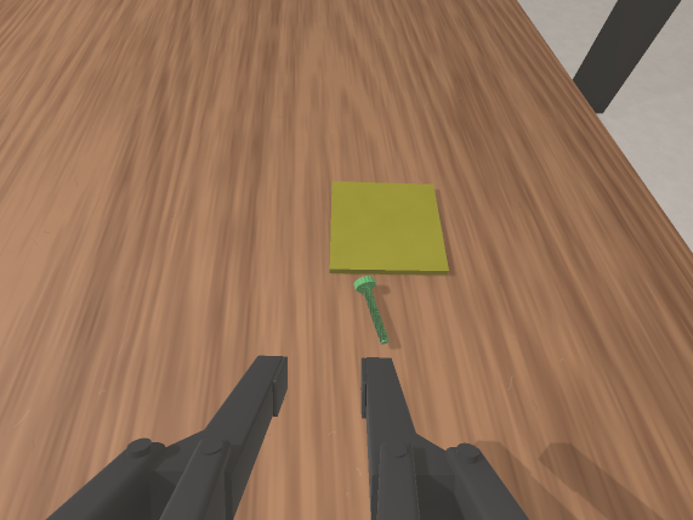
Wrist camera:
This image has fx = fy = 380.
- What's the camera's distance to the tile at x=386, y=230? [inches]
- I'd estimate 11.1in.
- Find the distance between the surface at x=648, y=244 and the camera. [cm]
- That's 29.2cm.
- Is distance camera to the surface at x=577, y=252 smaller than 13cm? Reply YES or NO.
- NO.
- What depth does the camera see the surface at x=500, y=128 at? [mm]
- Its depth is about 364mm.
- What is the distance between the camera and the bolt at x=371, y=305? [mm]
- I'd say 244mm.
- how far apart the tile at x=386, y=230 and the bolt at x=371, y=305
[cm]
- That's roughly 6.5cm.
